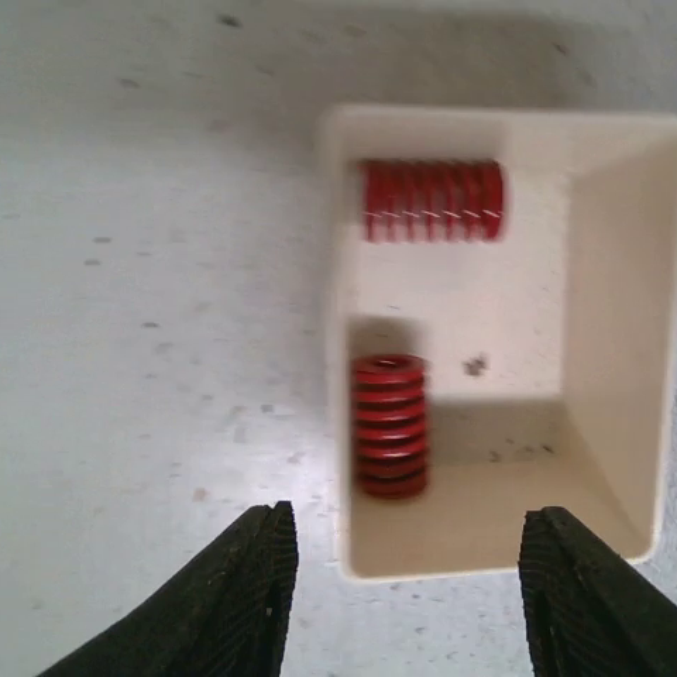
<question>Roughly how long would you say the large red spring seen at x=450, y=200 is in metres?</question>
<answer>0.050 m</answer>
